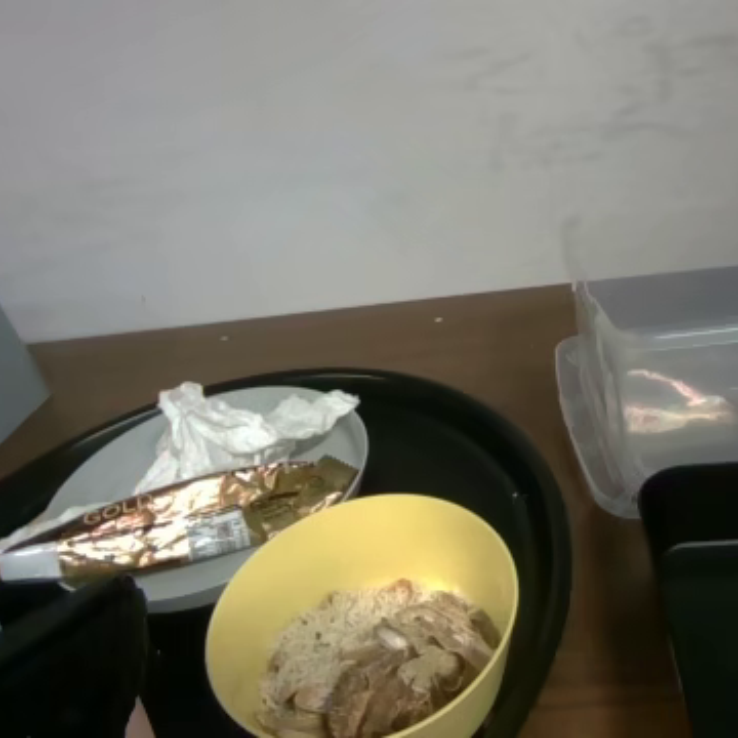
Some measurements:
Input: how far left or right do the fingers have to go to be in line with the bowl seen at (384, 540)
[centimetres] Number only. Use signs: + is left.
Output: 3.4
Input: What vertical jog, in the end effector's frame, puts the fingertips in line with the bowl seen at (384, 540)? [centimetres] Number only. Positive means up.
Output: -12.4
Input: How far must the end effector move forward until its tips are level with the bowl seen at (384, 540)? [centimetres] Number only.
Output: 16.8
